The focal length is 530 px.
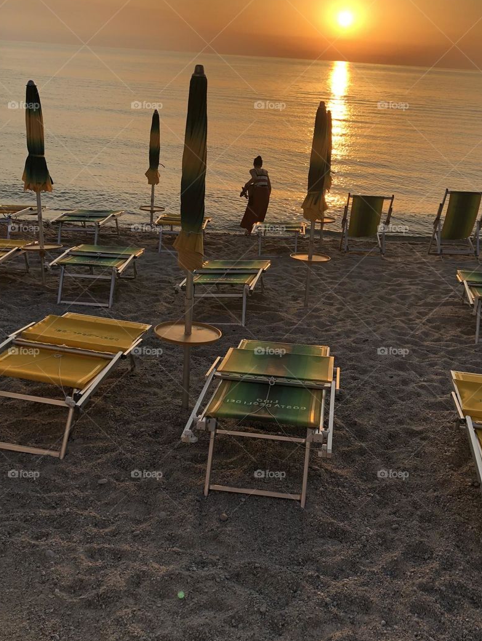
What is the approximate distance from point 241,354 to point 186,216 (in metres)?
1.26

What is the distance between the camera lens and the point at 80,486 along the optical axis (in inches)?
135

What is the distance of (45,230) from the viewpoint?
10.5 metres

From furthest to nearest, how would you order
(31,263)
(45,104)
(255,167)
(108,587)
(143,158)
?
(45,104) → (143,158) → (255,167) → (31,263) → (108,587)

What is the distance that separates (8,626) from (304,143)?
33467mm

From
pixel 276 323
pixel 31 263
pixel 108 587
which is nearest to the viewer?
pixel 108 587

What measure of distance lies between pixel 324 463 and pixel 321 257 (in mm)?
3896

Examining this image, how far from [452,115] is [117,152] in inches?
1495

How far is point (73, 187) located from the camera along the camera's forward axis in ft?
61.4

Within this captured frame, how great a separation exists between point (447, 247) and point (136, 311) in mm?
6816

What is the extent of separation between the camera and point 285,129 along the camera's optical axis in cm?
4002

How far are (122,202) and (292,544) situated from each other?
50.7 ft

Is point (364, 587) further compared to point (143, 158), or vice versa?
point (143, 158)

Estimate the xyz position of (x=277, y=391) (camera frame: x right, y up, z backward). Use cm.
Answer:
(26, -50, -375)

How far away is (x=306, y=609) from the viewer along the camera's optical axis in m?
2.60

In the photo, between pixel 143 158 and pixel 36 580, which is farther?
pixel 143 158

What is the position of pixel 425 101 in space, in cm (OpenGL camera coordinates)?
(2277, 2710, -6516)

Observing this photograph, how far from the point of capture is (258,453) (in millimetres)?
3846

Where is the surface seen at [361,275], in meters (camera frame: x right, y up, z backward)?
(1.90, 0.72, -8.37)

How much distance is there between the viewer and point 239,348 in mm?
4576

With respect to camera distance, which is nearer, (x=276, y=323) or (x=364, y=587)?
(x=364, y=587)

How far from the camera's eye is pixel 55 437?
3.95 metres

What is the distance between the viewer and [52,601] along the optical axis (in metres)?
2.60
